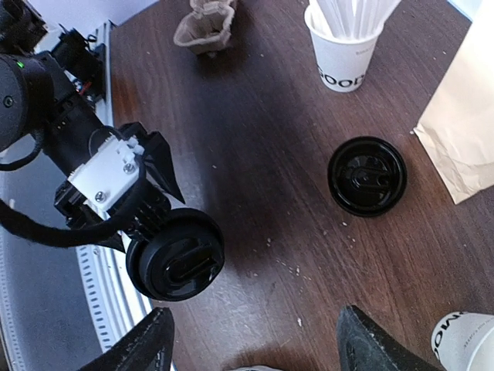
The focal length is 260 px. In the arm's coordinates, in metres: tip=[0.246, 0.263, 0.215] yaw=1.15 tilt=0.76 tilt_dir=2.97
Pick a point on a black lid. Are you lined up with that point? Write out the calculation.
Black lid: at (366, 169)
Where the gripper would land if lowered straight down: (296, 285)
Gap right in the picture ≈ 0.090 m
Gap up in the picture ≈ 0.125 m
Picture right, in the arm's axes = (cos(yaw), sin(yaw)) = (cos(1.15), sin(1.15)) = (0.408, 0.913)
Picture up, in the arm's axes = (-sin(yaw), cos(yaw)) = (-0.913, 0.408)
Move = gap right * picture right + gap up * picture up = 0.090 * (0.408, 0.913) + 0.125 * (-0.913, 0.408) = (-0.077, 0.133) m
Target = tip + move = (0.246, 0.263) + (-0.077, 0.133) = (0.169, 0.396) m
Distance to move = sqrt((-0.077)^2 + 0.133^2) = 0.154 m
Lined up (within 0.02 m)? 0.154 >= 0.02, so no
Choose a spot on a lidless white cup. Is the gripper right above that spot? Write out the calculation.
Lidless white cup: at (343, 59)
Where the gripper would land if lowered straight down: (296, 285)
Gap right in the picture ≈ 0.078 m
Gap up in the picture ≈ 0.234 m
Picture right, in the arm's axes = (cos(yaw), sin(yaw)) = (cos(1.15), sin(1.15)) = (0.408, 0.913)
Picture up, in the arm's axes = (-sin(yaw), cos(yaw)) = (-0.913, 0.408)
Move = gap right * picture right + gap up * picture up = 0.078 * (0.408, 0.913) + 0.234 * (-0.913, 0.408) = (-0.182, 0.167) m
Target = tip + move = (0.246, 0.263) + (-0.182, 0.167) = (0.064, 0.430) m
Distance to move = sqrt((-0.182)^2 + 0.167^2) = 0.247 m
Lined up (within 0.02 m)? 0.247 >= 0.02, so no
